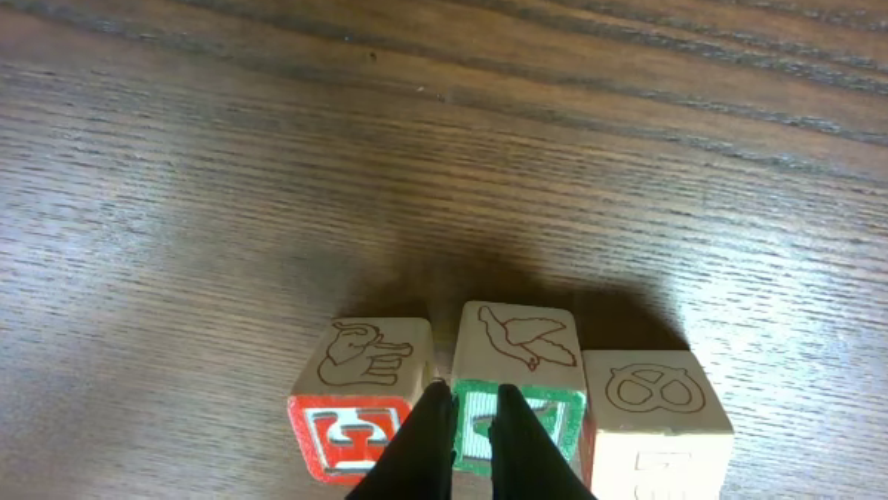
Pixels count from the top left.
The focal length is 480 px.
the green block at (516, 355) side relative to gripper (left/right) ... right
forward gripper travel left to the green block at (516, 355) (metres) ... 0.017
